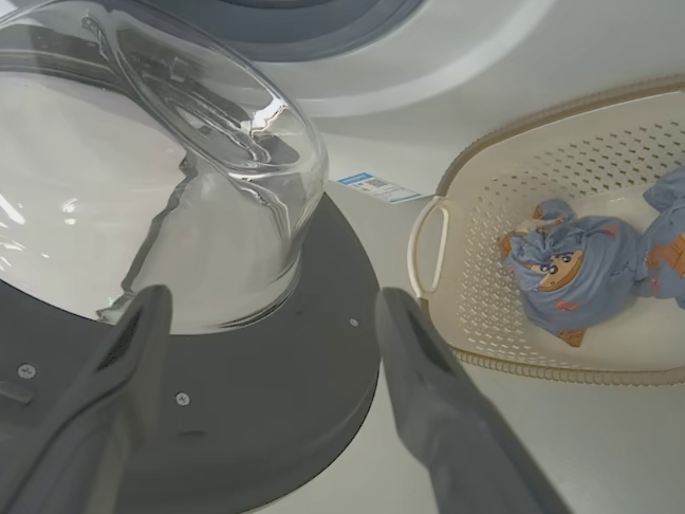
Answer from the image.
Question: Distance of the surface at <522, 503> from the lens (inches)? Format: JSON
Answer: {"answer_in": 2.6}

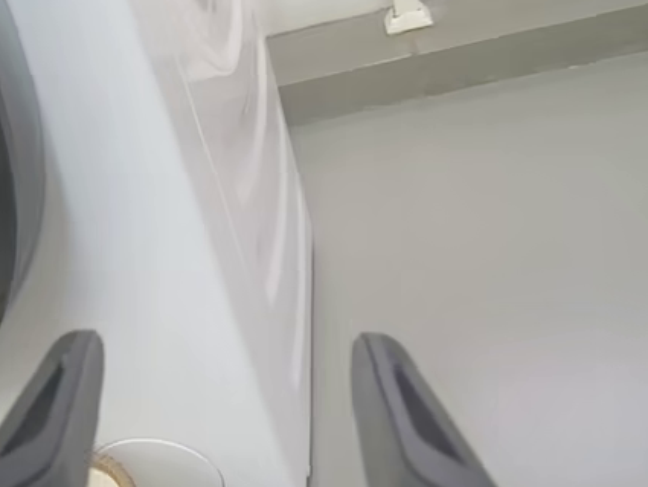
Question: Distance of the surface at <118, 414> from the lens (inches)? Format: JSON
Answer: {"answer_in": 20.8}

